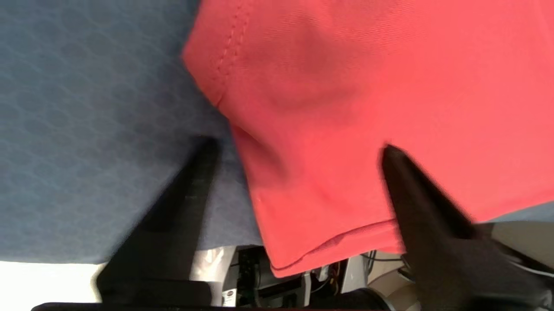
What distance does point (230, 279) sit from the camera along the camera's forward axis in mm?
604

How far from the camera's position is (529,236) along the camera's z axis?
107.7 centimetres

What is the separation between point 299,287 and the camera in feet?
2.176

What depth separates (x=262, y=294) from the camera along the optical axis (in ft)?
2.126

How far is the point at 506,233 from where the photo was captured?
115.4cm

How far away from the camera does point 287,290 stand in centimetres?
65.9

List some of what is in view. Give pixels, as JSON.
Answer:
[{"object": "garment", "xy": [346, 86]}]

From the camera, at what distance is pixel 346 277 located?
0.670m

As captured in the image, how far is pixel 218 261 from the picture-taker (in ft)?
1.716

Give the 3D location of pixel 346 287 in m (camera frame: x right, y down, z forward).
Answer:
(0.174, 0.315, 0.682)
